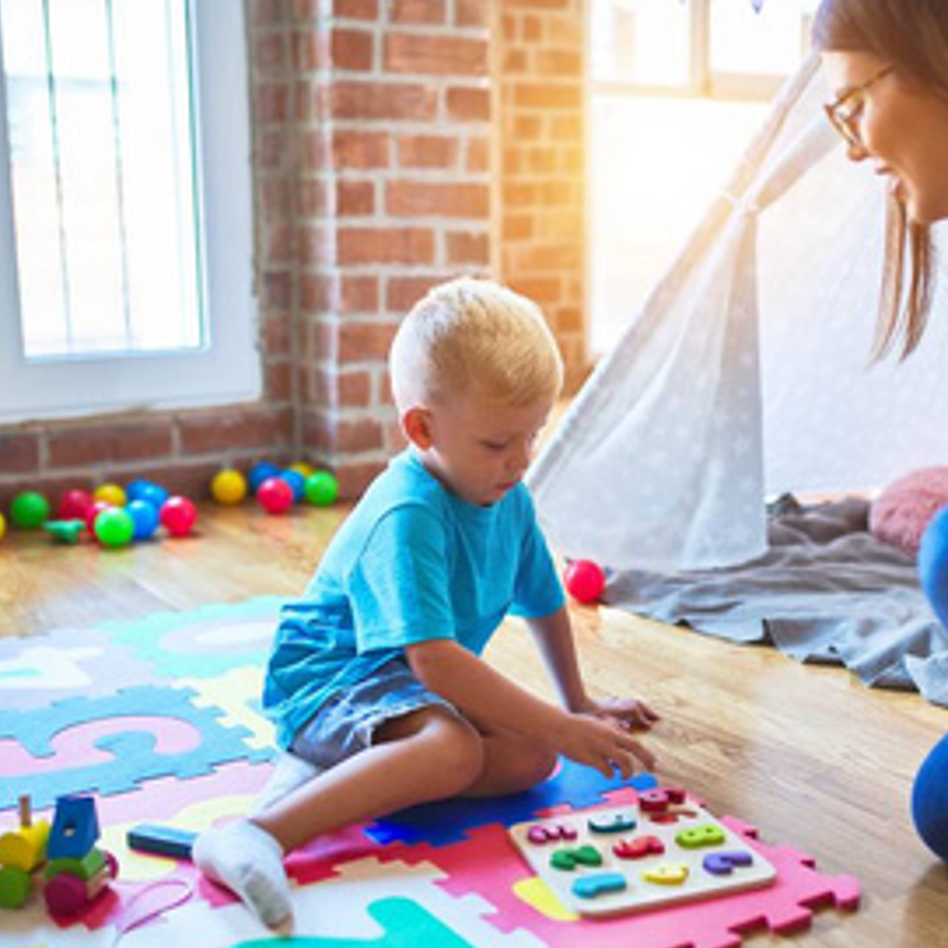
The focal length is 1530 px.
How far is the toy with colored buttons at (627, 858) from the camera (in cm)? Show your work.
Edge pixels: (509, 830), (776, 875)
Real size ≈ 23.7 cm
Size in pixels = √((776 − 509)² + (875 − 830)²) = 271 px
Depth = focal length × real size / size in pixels = 1530 × 23.7 / 271 = 133.8 cm
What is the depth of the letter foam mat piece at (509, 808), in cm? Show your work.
Edge pixels: (381, 845), (642, 773)
Real size ≈ 25.9 cm
Size in pixels = √((642 − 381)² + (845 − 773)²) = 271 px
Depth = focal length × real size / size in pixels = 1530 × 25.9 / 271 = 146.2 cm
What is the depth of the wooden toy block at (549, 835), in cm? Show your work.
Edge pixels: (526, 835), (576, 831)
Real size ≈ 4.5 cm
Size in pixels = √((576 − 526)² + (835 − 831)²) = 50 px
Depth = focal length × real size / size in pixels = 1530 × 4.5 / 50 = 137.7 cm
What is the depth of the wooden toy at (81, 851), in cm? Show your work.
Edge pixels: (75, 794), (75, 919)
Real size ≈ 10.2 cm
Size in pixels = 919 − 794 = 125 px
Depth = focal length × real size / size in pixels = 1530 × 10.2 / 125 = 124.8 cm
